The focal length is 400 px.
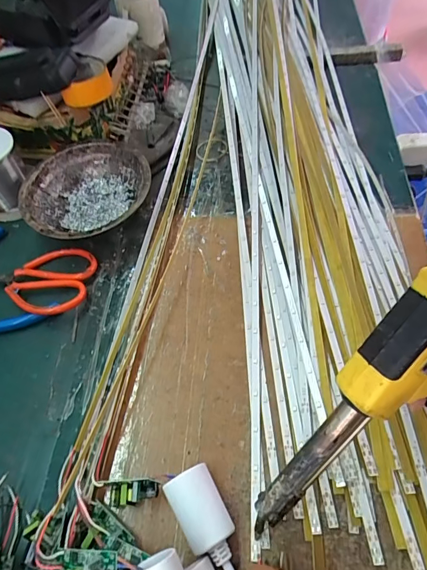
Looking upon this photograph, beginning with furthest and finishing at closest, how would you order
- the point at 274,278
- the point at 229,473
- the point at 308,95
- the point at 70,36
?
the point at 308,95
the point at 70,36
the point at 274,278
the point at 229,473

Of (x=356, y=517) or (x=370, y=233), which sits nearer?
(x=356, y=517)

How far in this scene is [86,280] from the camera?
377 mm

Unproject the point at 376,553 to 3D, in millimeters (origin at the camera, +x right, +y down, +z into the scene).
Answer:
(95, 157, 236)

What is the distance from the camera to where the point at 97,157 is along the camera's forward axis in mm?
436

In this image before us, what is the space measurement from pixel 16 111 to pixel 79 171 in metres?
0.095

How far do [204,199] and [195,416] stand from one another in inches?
8.99

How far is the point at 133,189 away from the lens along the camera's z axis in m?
0.428

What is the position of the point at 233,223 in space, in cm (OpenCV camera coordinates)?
(1.9, -6.1, 39.9)

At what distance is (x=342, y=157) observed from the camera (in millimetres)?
420

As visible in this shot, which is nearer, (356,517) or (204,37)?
(356,517)

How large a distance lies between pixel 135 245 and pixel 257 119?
8.24 inches

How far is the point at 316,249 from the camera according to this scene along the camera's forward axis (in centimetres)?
34.8

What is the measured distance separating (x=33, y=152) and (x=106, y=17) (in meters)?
0.175

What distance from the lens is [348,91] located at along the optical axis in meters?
0.510

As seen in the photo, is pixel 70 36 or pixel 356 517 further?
pixel 70 36

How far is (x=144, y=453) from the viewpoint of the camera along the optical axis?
28.4 centimetres

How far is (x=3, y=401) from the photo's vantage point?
0.319m

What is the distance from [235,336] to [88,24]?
1.233 ft

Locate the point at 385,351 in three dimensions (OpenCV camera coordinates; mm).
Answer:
(86, 33, 201)

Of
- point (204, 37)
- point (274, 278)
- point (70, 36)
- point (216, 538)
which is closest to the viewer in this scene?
point (216, 538)

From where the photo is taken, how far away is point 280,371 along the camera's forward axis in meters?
0.309

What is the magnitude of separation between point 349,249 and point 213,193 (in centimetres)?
15.9
